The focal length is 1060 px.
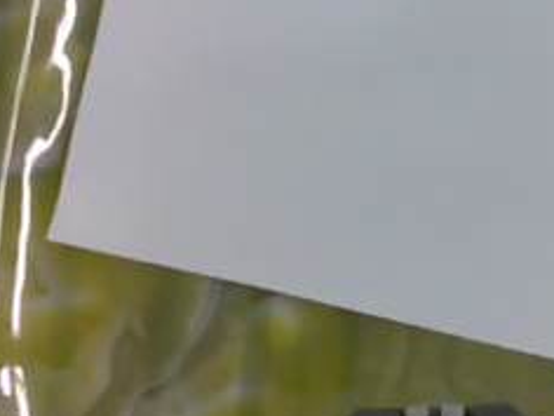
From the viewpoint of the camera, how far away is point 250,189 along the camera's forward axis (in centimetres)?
44.5

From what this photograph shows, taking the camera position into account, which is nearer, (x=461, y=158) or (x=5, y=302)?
(x=461, y=158)

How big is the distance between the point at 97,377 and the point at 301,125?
0.134 meters

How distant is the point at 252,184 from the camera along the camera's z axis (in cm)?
44.4

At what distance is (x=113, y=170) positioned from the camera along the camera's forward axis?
1.494ft

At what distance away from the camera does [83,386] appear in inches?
18.13

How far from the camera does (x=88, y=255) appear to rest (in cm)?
45.9

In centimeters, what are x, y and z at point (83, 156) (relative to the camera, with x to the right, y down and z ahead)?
(-7.9, -2.2, 45.7)

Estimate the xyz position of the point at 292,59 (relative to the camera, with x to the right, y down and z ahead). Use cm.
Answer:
(0.6, -6.1, 43.8)

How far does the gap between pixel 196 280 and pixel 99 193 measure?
5.4 cm

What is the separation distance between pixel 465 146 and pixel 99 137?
0.152m

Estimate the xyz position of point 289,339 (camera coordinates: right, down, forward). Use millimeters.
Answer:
(6, 54, 445)

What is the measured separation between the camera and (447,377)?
0.430m

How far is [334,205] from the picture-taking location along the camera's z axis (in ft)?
1.436

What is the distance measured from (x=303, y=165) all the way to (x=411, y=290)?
0.222ft

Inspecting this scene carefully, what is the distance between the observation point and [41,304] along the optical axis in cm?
46.3

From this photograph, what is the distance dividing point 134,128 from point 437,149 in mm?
126

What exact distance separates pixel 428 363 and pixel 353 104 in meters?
0.110

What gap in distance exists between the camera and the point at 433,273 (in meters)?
0.430
